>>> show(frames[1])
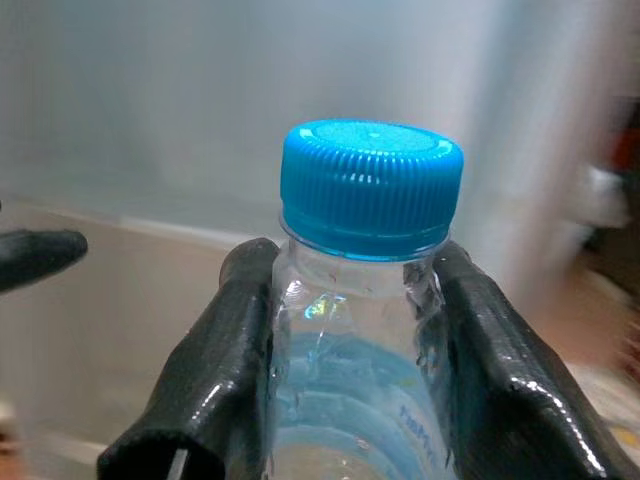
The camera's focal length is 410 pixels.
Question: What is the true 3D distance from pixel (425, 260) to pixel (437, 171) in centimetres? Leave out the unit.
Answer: 1.8

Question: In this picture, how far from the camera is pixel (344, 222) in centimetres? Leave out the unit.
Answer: 6.3

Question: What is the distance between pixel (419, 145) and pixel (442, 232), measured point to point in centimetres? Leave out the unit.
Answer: 1.6

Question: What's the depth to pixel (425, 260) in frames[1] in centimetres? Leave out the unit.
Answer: 7.3

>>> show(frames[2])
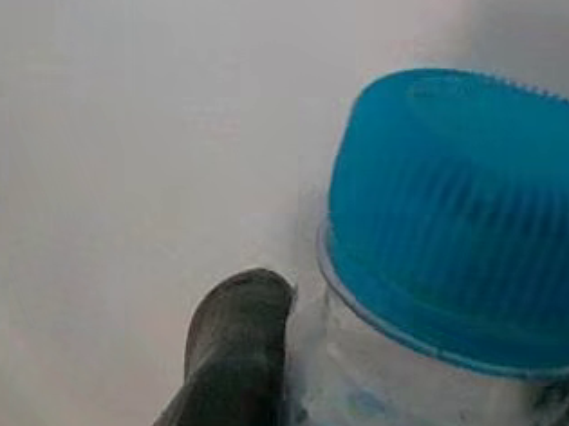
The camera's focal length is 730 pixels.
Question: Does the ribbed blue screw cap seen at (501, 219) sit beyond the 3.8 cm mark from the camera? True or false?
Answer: true

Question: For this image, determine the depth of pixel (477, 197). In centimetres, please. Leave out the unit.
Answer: 6.1

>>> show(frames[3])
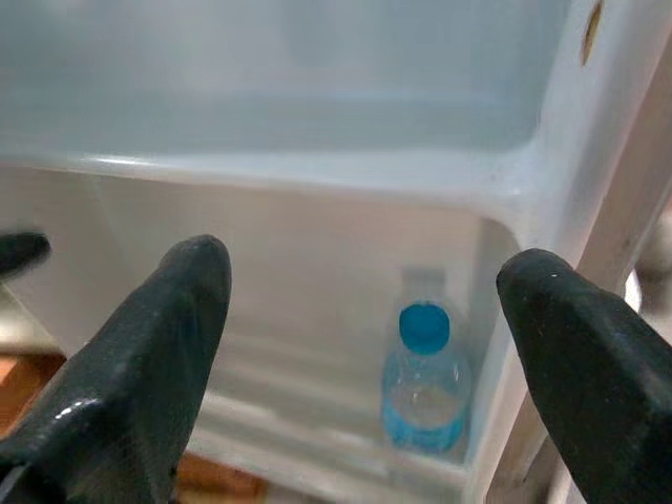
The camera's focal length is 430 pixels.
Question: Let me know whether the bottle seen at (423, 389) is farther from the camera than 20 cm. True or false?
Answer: true

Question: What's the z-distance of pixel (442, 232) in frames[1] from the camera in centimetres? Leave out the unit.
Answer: 7.0

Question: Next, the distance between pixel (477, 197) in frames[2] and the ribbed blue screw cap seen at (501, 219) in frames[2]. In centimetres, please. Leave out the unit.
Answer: 0.3

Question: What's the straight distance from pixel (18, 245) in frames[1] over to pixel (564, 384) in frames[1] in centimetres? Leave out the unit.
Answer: 21.0

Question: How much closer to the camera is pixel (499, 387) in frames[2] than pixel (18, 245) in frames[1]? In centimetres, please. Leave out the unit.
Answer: 11.4

